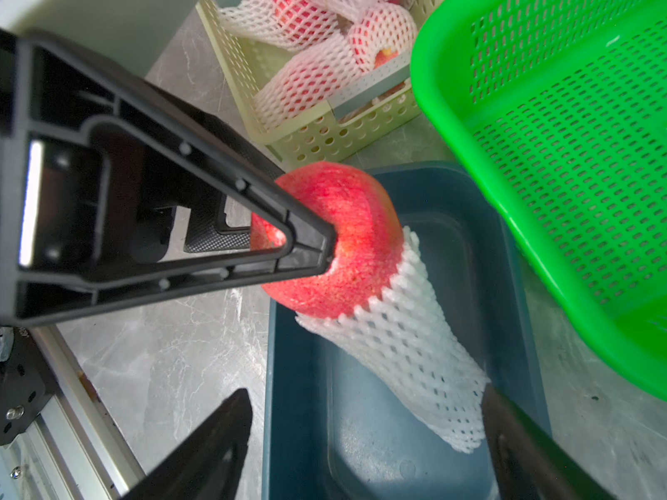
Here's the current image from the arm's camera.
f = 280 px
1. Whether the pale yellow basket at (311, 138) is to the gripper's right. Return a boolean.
False
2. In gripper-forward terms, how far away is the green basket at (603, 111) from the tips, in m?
Looks like 0.210 meters.
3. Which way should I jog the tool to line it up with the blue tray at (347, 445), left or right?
I'd say left.
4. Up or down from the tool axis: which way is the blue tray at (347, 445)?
You'd move down.
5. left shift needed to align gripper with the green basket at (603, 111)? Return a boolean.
False
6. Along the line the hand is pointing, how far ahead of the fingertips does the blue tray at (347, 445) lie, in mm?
That'd be 70 millimeters.
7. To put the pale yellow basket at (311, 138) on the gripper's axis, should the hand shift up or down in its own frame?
Move the gripper up.
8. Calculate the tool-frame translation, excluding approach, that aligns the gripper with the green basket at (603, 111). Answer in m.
Move 0.206 meters right and 0.075 meters up.
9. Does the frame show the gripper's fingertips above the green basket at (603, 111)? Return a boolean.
False.
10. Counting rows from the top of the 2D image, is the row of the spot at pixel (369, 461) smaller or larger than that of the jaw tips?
The row number is larger for the spot at pixel (369, 461).
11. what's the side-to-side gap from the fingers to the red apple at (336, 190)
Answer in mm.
My estimate is 12 millimeters left.
